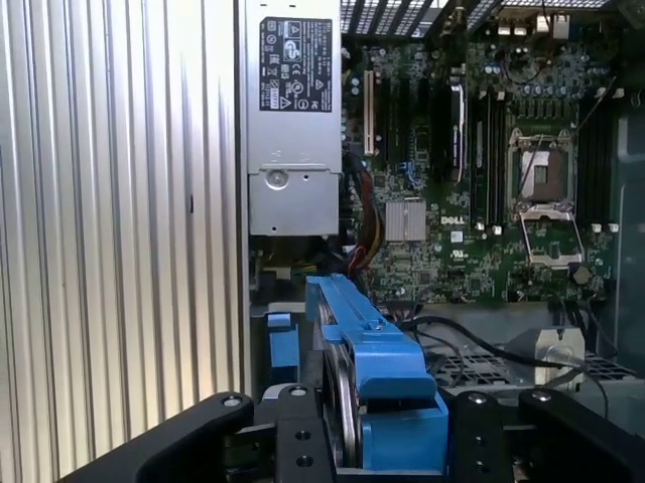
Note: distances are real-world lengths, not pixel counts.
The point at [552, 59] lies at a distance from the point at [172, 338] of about 53 centimetres.
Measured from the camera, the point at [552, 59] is 44 centimetres away.
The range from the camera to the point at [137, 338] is 45 centimetres.
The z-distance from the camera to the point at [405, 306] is 44 centimetres.
